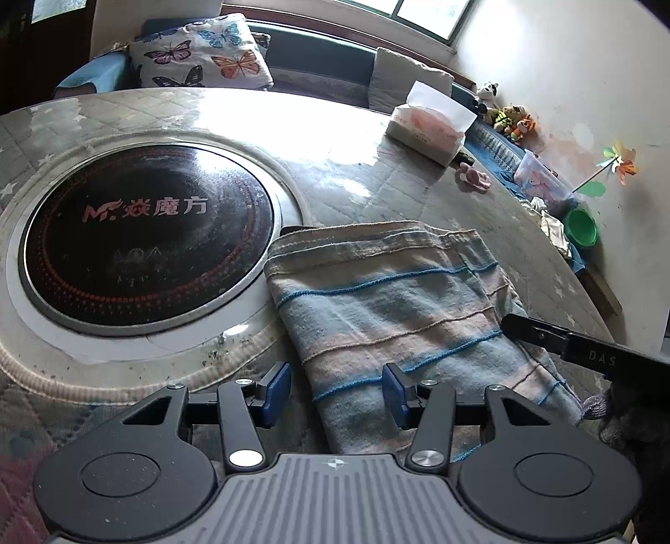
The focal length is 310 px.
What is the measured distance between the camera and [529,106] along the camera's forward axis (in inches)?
65.68

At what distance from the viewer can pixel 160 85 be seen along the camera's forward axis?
929 mm

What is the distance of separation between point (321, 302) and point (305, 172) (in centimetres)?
18.3

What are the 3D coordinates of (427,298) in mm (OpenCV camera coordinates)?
(63, 3, 213)

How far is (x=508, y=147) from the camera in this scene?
5.632 feet

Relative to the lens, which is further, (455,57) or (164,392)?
(455,57)

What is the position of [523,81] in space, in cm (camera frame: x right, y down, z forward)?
(142.0, -162.7, 164.6)

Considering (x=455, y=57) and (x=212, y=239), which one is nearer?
(x=212, y=239)

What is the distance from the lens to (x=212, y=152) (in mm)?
291

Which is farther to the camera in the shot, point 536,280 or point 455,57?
point 455,57

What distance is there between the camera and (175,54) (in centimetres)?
91.8

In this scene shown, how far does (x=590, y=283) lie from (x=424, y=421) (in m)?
1.826

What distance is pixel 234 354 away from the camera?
167mm

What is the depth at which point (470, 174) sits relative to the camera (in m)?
0.465

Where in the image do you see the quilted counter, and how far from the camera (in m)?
[418,179], 0.398 m

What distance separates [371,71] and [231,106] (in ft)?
5.441

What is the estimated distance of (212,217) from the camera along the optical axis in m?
0.233

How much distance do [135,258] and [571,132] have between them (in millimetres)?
2338
